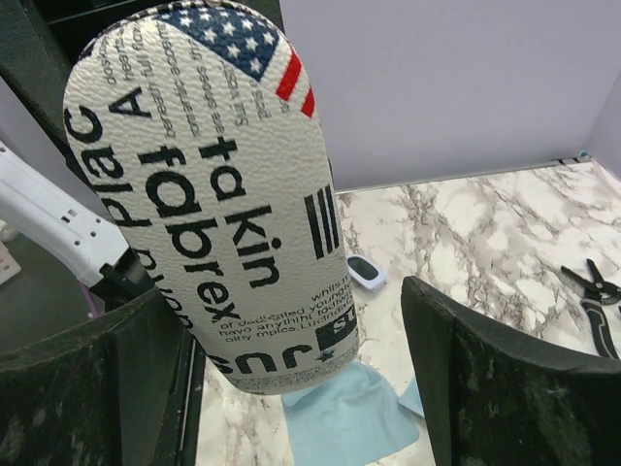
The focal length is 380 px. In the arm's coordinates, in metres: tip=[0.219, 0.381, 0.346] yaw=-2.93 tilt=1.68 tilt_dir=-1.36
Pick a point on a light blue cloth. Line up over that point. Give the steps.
Light blue cloth: at (347, 421)
Spot straight below the gripper: (298, 285)
Error right in the picture ≈ 0.024 m
Error up in the picture ≈ 0.069 m, ignoring height (the point only appears below the landing spot because of the viewpoint)
Picture right, in the arm's axes = (cos(yaw), sin(yaw)) = (cos(-2.93), sin(-2.93)) = (-0.978, -0.210)
Picture up, in the arm's axes = (-sin(yaw), cos(yaw)) = (0.210, -0.978)
Move = error right · picture right + error up · picture up = 0.024 · (-0.978, -0.210) + 0.069 · (0.210, -0.978) = (-0.009, -0.073) m
New position = tip + move = (0.219, 0.381) + (-0.009, -0.073) = (0.210, 0.308) m
Distance to move = √((-0.009)² + (-0.073)²) = 0.074 m
Lined up before the move (within 0.02 m)? 0.074 ≥ 0.02, so no
